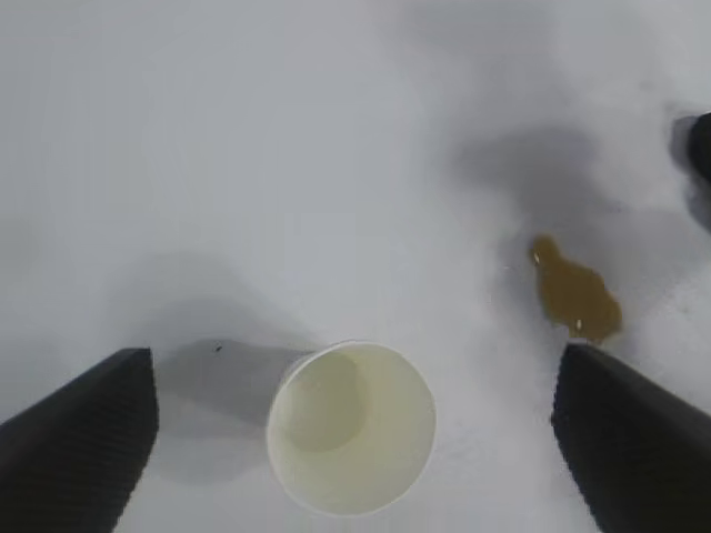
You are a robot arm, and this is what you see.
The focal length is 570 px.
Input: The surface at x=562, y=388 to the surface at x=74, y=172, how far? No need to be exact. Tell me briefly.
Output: The direct distance between the surface at x=562, y=388 and the surface at x=74, y=172 works out to 26cm.
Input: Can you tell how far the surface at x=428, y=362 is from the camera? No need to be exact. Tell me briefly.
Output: Looking through the camera, the surface at x=428, y=362 is about 33cm away.
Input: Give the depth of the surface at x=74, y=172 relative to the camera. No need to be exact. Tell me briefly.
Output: The range from the camera to the surface at x=74, y=172 is 29cm.
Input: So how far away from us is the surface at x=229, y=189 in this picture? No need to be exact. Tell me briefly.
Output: The distance from the camera to the surface at x=229, y=189 is 31cm.
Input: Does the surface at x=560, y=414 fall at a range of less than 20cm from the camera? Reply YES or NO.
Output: YES
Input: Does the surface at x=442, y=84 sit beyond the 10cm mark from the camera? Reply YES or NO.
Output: YES
